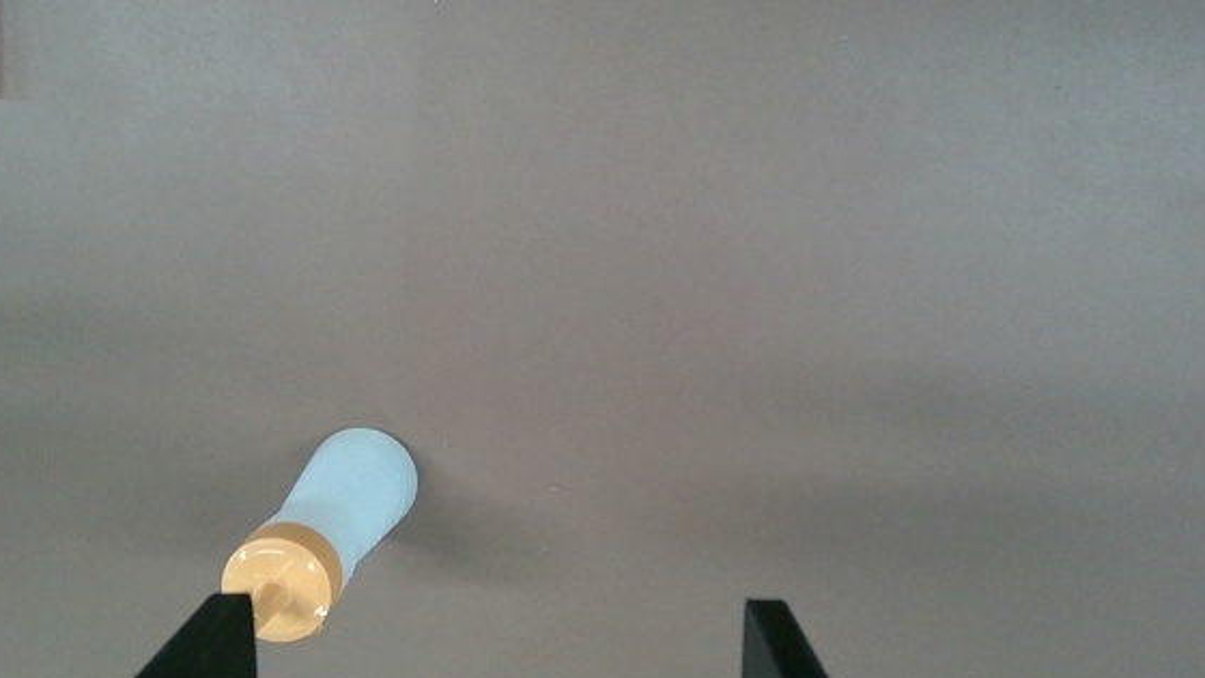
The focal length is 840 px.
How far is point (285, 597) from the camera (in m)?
0.38
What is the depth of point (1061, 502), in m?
0.53
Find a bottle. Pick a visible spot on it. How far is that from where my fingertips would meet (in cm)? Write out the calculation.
Where the fingertips would meet: at (505, 616), depth: about 16.4 cm
Bottle: at (293, 567), depth: about 38.3 cm
Ahead = object depth - fingertip depth = 38.3 - 16.4 = 21.9 cm
Right of the fingertips: about -11.2 cm
Down from the fingertips: about 5.7 cm
Distance = sqrt(ahead^2 + right^2 + down^2) = sqrt(21.9^2 + (-11.2)^2 + 5.7^2) = 25.2 cm
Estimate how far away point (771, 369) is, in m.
0.52
